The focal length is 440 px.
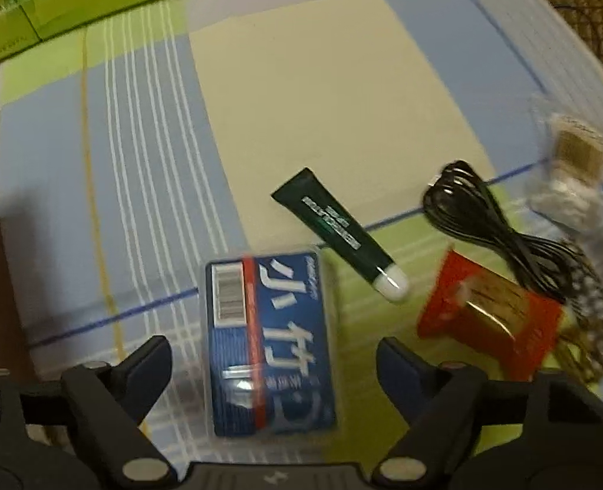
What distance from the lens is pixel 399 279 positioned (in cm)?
20.1

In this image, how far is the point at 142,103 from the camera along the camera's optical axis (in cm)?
24.4

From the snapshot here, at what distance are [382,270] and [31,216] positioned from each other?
19.4 cm

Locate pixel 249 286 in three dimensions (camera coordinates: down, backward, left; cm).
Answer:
(1.7, -17.8, 2.1)

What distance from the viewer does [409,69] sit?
10.14 inches

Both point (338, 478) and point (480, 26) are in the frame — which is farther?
point (480, 26)

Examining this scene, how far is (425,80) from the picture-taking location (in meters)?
0.25

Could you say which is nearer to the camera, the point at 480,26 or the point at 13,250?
the point at 13,250

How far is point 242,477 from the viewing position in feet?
0.20

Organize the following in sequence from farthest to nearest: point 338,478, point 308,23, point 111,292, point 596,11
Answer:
point 596,11
point 308,23
point 111,292
point 338,478

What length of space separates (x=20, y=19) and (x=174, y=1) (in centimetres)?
11.5

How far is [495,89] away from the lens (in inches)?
10.01

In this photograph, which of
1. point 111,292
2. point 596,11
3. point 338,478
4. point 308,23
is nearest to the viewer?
point 338,478

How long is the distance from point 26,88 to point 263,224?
200mm

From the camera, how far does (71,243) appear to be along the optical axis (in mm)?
214

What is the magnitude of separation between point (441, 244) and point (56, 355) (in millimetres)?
204

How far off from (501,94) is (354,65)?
3.87 inches

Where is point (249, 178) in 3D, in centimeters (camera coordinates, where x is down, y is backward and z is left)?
(-3.5, -22.8, 2.7)

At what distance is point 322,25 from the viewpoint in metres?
0.27

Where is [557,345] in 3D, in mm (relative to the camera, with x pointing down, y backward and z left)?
(51, -194, -131)

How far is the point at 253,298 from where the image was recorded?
0.18 meters

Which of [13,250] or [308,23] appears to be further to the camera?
[308,23]

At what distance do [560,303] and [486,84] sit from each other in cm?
14.7
